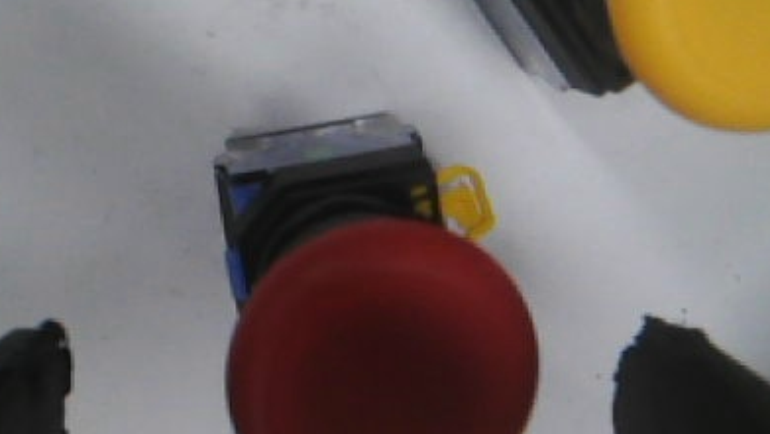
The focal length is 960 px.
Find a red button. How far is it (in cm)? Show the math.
Location: (384, 356)
Opposite edges: (228, 372), (537, 372)
Size in the image = 537 - 228 = 309 px
Physical size ≈ 3.8 cm
Depth = focal length × physical size / size in the image = 960 × 3.8 / 309 = 11.8 cm
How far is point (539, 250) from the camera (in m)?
0.20
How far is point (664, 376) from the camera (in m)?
0.10
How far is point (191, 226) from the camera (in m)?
0.18
